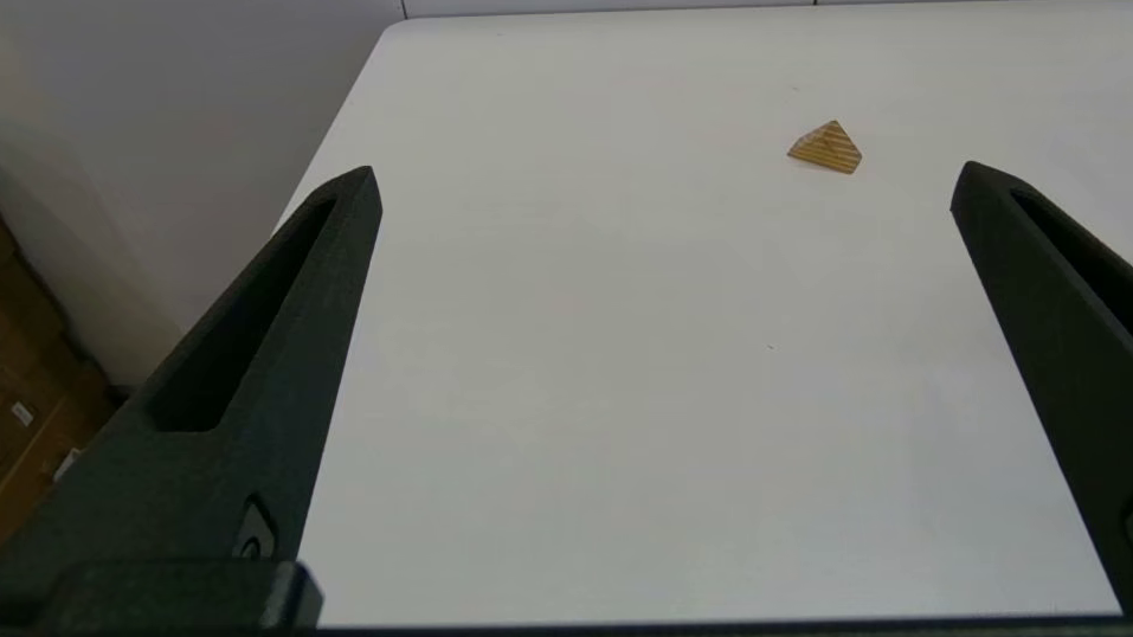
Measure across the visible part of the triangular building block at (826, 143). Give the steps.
True size: about 4.4 cm
Edge pixels: (801, 136), (861, 153)
Apparent size = sqrt((861 - 801)^2 + (153 - 136)^2) = 62 px
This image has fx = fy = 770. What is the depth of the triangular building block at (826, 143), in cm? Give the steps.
Distance from the camera = focal length * true size / apparent size = 770 * 4.4 / 62 = 54.6 cm
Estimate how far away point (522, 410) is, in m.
0.387
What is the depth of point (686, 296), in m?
0.443
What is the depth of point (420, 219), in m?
0.502
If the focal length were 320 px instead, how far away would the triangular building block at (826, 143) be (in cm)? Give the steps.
Distance from the camera = focal length * true size / apparent size = 320 * 4.4 / 62 = 22.7 cm
